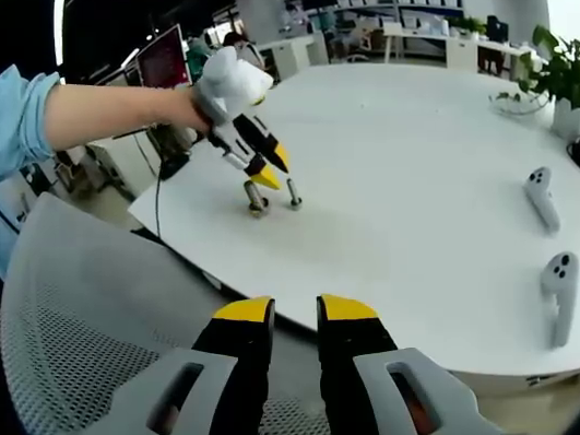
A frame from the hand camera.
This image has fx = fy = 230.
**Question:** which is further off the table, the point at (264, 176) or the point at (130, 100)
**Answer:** the point at (130, 100)

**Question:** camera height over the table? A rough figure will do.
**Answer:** 271 mm

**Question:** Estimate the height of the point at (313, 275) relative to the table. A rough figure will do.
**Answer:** 0 mm

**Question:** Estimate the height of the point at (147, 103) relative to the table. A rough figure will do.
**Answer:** 249 mm

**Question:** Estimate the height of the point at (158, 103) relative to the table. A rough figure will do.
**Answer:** 242 mm

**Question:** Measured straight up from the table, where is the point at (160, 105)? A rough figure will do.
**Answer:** 237 mm

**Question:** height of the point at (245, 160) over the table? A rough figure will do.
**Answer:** 127 mm

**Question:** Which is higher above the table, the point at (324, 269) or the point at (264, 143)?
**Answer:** the point at (264, 143)

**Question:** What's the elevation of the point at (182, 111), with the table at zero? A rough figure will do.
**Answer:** 217 mm

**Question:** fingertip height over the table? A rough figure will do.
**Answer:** 146 mm

